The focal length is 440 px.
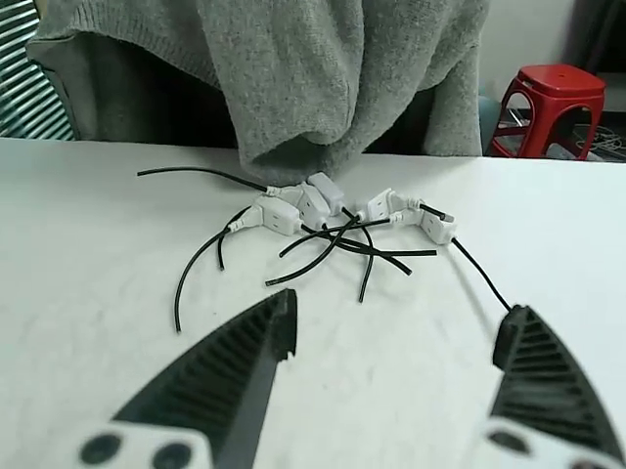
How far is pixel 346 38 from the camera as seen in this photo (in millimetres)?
396

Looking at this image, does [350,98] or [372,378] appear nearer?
[372,378]

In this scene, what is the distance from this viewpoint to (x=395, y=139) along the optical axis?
0.604 metres

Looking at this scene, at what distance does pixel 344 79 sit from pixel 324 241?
0.156 meters

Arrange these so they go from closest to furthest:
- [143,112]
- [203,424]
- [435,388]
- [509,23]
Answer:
[203,424] < [435,388] < [143,112] < [509,23]

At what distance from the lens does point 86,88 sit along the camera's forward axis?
56.6 cm

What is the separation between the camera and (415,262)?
0.424 m

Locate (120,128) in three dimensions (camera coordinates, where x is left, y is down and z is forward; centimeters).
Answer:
(26.0, -13.9, 62.0)

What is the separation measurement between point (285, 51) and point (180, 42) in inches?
5.27

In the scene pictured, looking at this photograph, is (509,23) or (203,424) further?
(509,23)

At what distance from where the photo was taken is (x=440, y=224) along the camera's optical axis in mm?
436

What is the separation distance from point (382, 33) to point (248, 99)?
139 millimetres

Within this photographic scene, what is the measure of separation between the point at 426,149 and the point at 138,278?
389 millimetres

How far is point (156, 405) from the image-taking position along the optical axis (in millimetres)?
84

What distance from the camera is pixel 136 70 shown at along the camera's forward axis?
1.883 feet

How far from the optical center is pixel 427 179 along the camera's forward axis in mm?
528

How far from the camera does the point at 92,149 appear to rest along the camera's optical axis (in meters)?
0.604

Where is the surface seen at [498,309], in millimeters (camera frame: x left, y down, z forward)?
(-162, 69, 380)

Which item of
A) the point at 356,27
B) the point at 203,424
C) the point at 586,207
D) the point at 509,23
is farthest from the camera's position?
the point at 509,23

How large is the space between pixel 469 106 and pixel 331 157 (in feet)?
0.601

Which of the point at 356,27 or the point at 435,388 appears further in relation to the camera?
the point at 356,27

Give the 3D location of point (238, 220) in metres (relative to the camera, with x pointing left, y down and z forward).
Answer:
(0.072, -0.008, 0.456)

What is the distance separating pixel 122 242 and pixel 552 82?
1.680 m
